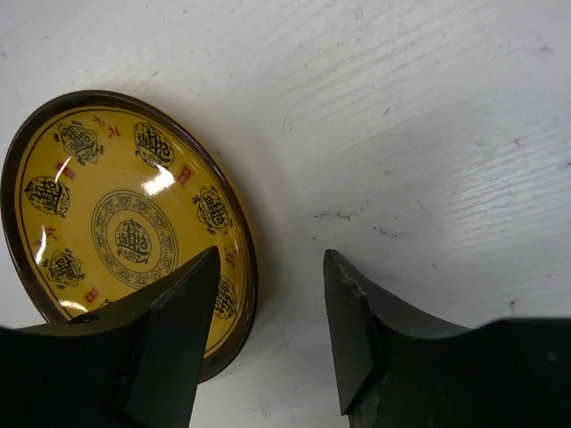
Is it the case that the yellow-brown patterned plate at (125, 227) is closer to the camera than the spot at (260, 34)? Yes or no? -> No.
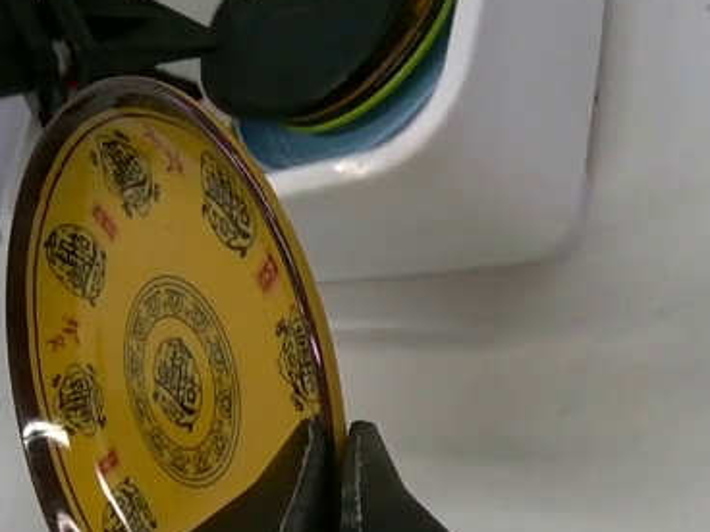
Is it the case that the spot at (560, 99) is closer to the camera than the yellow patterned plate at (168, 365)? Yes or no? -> No.
